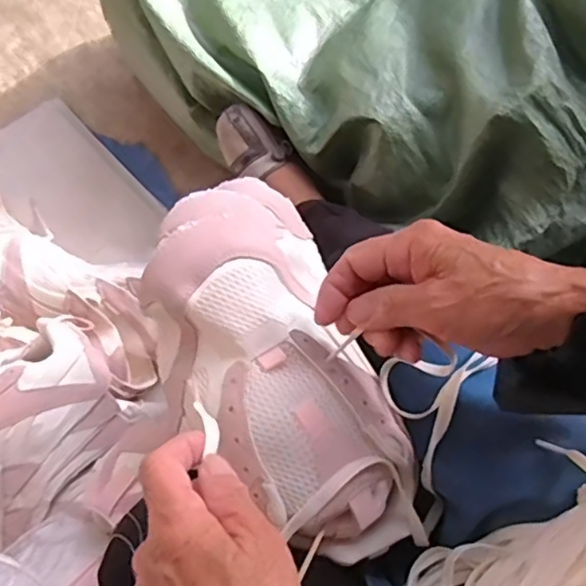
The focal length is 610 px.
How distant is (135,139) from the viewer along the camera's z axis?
37.49 inches

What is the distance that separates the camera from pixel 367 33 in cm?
76.1

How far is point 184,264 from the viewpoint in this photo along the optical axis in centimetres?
35.0

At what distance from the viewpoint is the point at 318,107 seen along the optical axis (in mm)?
766

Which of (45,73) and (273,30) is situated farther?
(45,73)

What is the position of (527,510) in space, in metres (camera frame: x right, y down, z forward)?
(0.145, 0.135, 0.359)

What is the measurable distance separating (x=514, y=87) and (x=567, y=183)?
5.14 inches

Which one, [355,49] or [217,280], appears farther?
[355,49]

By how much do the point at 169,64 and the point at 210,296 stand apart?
52.5 cm

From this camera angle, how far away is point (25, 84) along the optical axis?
0.99m

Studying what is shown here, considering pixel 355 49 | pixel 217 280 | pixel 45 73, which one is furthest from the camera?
pixel 45 73

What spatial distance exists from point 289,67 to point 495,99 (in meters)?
0.26

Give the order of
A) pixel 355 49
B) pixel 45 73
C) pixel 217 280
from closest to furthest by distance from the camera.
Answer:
pixel 217 280, pixel 355 49, pixel 45 73

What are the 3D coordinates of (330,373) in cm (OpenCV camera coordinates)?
(2.3, 4.9, 36.2)

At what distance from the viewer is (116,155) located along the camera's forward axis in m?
0.93

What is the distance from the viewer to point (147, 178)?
90.4cm

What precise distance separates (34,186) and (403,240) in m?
0.75

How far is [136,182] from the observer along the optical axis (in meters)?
0.91

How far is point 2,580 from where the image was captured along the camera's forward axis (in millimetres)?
325

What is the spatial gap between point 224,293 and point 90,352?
0.32 metres

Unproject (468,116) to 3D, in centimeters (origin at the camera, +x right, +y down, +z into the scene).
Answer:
(20.5, -20.3, 70.7)

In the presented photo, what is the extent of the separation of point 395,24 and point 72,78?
51.6 centimetres

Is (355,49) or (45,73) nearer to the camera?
(355,49)
